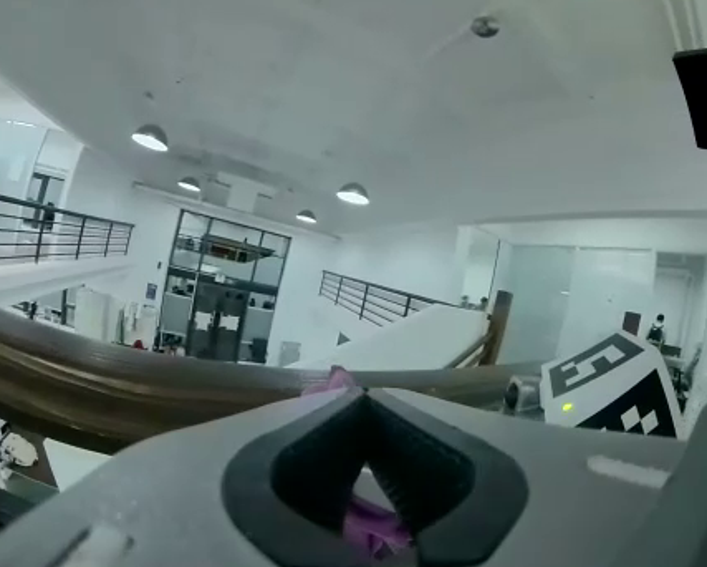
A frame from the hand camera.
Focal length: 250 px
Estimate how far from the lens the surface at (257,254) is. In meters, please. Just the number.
7.61
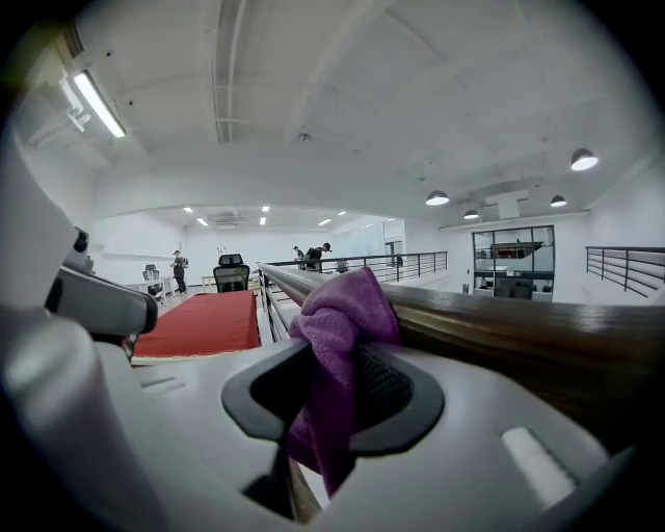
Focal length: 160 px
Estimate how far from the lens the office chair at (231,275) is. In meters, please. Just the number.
1.97
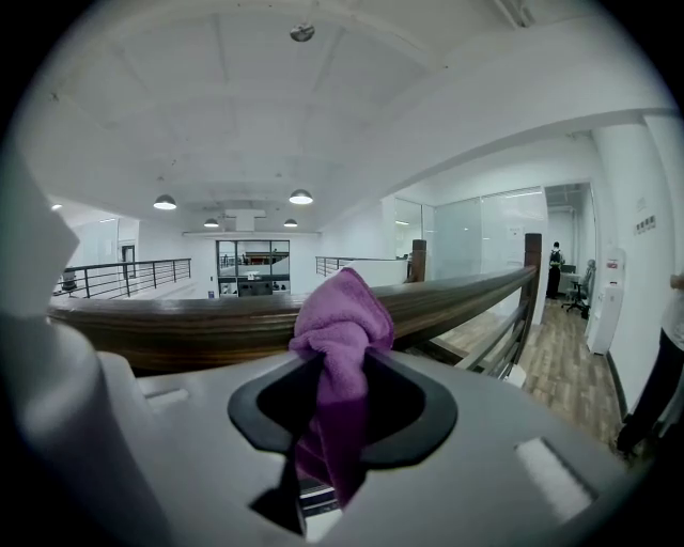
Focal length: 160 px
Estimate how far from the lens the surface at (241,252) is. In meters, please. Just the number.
6.76
